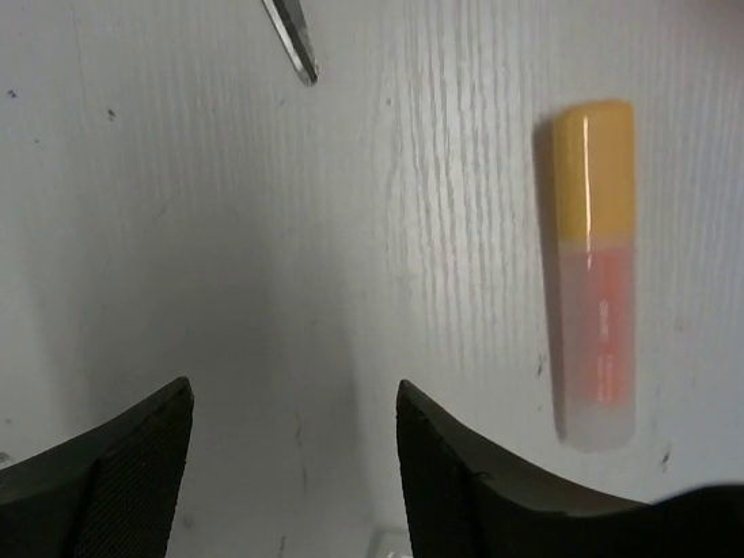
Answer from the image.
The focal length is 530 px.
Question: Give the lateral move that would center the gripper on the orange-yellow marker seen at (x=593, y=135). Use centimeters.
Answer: Maybe 9.2 cm to the right.

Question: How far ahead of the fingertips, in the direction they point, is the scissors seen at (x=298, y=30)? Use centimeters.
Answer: About 10.6 cm.

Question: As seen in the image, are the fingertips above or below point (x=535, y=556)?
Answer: In the image, the fingertips are above point (x=535, y=556).

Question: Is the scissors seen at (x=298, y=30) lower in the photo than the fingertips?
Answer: No.

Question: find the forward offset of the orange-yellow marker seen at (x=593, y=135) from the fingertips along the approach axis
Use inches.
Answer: Around 2.7 in forward.

